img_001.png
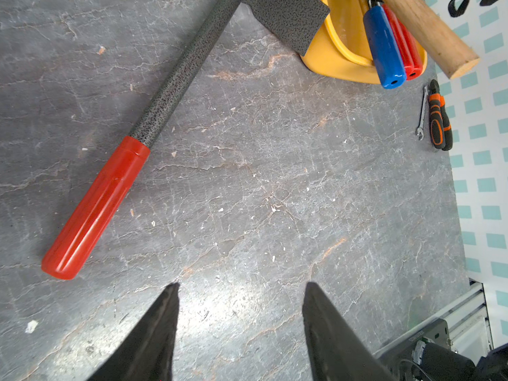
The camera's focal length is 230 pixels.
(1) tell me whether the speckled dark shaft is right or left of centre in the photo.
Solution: left
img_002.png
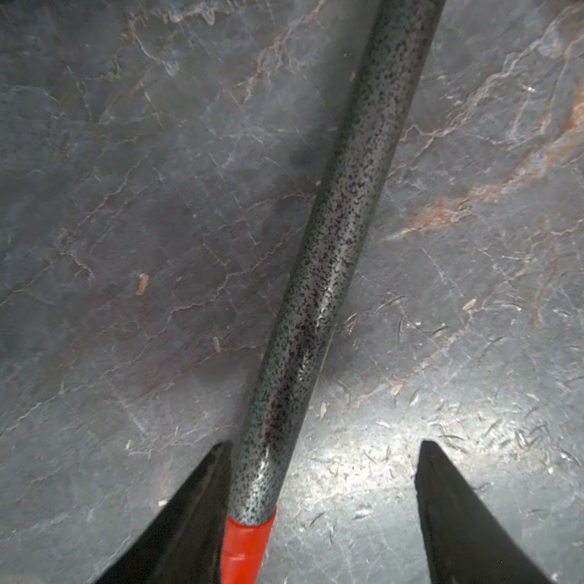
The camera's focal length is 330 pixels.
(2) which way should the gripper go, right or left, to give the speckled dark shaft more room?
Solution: left
